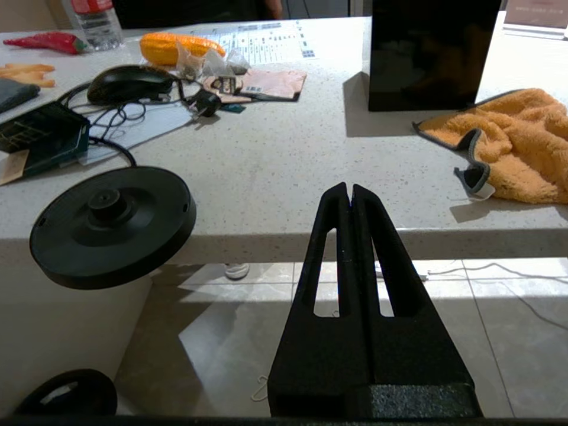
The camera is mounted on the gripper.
Distance of the surface at <9, 368> relative to the surface at <255, 223>? Roughly is fine. Tell me briefly. -> Roughly 81 cm in a straight line.
I'd like the distance from the camera to the surface at <475, 275>. Roughly is fine. Tell me briefly. -> Somewhere near 129 cm.
What is the distance between the surface at <178, 325> and the surface at <317, 132>, measured point to point? Roughly is fine. Answer in a sentence. -> I get 108 cm.
Which is further into the scene, the surface at <317, 132> or the surface at <512, 177>? Answer in a sentence. -> The surface at <317, 132> lies farther out.
Which has the larger depth value, the surface at <178, 325> or the surface at <255, 223>? Answer in a sentence. -> That's the surface at <178, 325>.
the depth at the surface at <193, 290>? Roughly is fine. Tell me briefly. -> About 143 cm.
I want to know how far the surface at <9, 368> is from the camera. Roughly is fine. Tell me briefly. -> Roughly 85 cm from the viewpoint.
